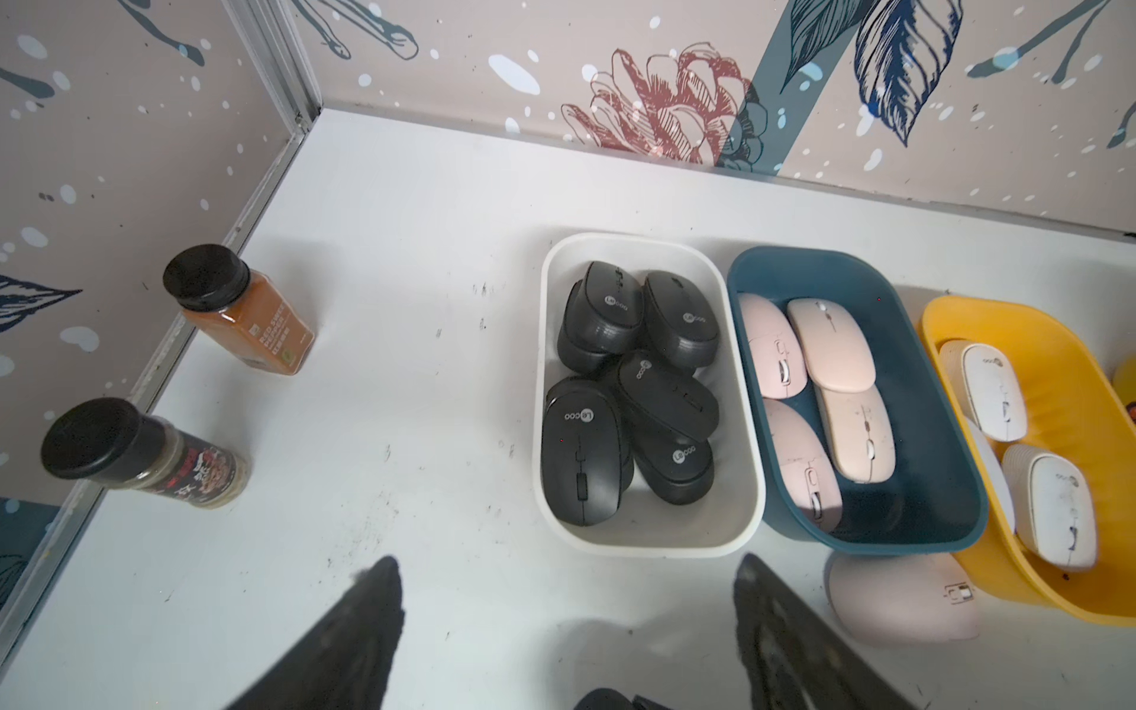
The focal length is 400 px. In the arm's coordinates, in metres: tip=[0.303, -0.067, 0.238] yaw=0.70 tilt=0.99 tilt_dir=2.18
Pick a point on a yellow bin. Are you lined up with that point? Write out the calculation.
Yellow bin: at (1007, 584)
Where the gripper would land, going straight down: (523, 583)
Gap right in the picture ≈ 0.349 m
Gap up in the picture ≈ -0.003 m
Picture right, in the arm's axes = (cos(yaw), sin(yaw)) = (cos(0.70), sin(0.70)) = (0.765, 0.644)
Picture up, in the arm's axes = (-sin(yaw), cos(yaw)) = (-0.644, 0.765)
Move = gap right × picture right + gap up × picture up = 0.349 × (0.765, 0.644) + (-0.003) × (-0.644, 0.765) = (0.269, 0.222) m
Target = tip + move = (0.303, -0.067) + (0.269, 0.222) = (0.572, 0.155) m
Length of the move = √(0.269² + 0.222²) = 0.349 m
Lined up (within 0.02 m)? 0.349 ≥ 0.02, so no
